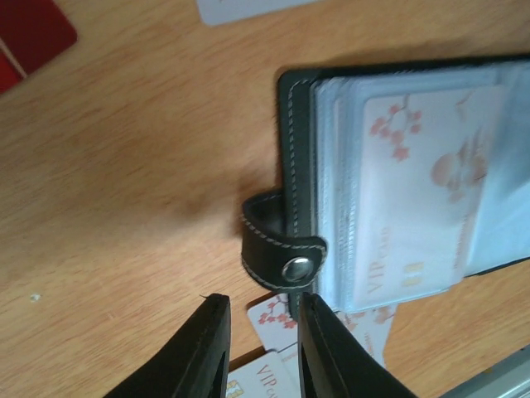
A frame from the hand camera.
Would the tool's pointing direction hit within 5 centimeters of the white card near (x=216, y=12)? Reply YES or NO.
NO
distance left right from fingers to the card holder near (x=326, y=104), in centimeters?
2.0 centimeters to the right
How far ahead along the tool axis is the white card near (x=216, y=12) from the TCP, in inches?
1.5 inches
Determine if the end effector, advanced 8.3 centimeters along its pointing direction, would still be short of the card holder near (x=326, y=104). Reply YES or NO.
NO
